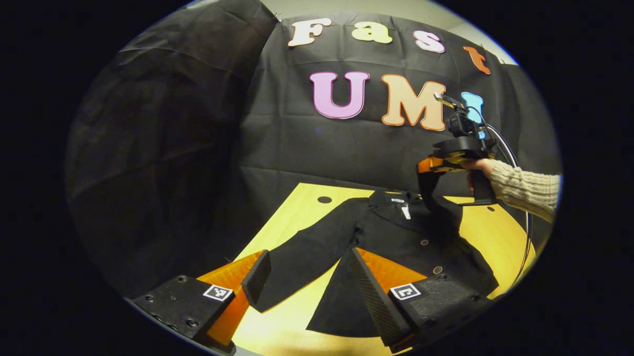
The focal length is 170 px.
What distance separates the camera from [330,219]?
0.46 metres

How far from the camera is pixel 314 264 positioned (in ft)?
0.97

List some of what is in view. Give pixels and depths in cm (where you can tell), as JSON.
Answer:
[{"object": "garment", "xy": [394, 243], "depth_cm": 33.7}, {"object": "table", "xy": [491, 237]}]

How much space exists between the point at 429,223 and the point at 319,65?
981mm

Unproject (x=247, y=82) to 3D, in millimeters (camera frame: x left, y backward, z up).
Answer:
(377, -721, 599)

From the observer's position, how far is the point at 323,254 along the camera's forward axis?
325mm

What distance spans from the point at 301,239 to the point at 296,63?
1015 millimetres

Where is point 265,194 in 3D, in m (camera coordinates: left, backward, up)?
(0.307, -0.957, -0.113)

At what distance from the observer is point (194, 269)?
437 mm

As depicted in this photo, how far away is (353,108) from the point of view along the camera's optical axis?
0.76 meters

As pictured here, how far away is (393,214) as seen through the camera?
1.611ft

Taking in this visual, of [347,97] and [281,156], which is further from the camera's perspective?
[281,156]

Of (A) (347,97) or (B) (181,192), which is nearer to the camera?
(B) (181,192)

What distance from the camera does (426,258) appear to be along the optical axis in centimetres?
26.8

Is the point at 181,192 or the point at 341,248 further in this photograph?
the point at 181,192

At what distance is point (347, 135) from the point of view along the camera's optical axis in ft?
2.68

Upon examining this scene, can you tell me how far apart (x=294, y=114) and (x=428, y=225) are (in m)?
0.85

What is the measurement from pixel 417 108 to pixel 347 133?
39.9 cm
